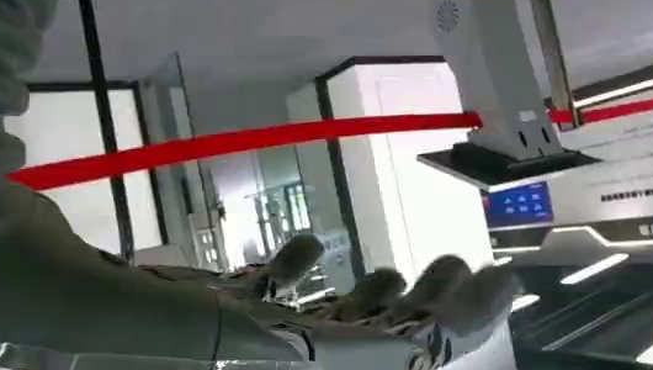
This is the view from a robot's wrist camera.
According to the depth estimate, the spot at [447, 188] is 3.88m from the camera.
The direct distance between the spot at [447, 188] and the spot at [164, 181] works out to 1.94m.
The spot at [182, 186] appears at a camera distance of 3.43m.
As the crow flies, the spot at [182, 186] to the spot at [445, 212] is 1.81m.
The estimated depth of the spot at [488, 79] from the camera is 1.44m.
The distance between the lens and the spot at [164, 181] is 3.42m.
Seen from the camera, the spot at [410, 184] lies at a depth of 3.76m.
